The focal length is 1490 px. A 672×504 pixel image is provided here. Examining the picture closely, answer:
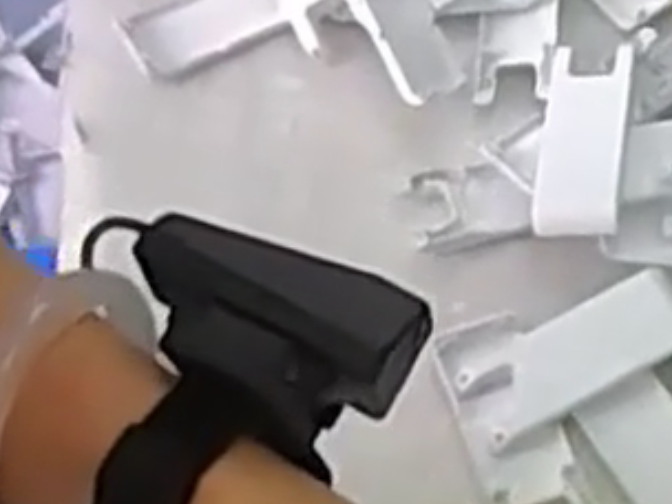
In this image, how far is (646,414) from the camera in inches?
23.97

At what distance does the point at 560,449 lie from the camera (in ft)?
1.991

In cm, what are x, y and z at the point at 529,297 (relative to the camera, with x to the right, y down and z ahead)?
(8.3, 2.0, 64.1)

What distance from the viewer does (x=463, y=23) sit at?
727 millimetres

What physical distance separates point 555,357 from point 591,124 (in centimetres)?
11.3

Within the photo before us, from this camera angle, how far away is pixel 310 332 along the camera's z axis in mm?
363

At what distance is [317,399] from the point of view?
37.1cm

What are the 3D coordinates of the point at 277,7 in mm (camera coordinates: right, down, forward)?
(-28, -117, 723)

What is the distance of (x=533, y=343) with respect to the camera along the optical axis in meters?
0.629

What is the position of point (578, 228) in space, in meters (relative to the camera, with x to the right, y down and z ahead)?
(0.105, -0.010, 0.641)

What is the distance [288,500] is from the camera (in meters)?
0.360

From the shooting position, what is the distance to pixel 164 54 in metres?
0.716

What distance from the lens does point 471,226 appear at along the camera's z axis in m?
0.669

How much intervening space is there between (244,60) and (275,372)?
1.233 ft
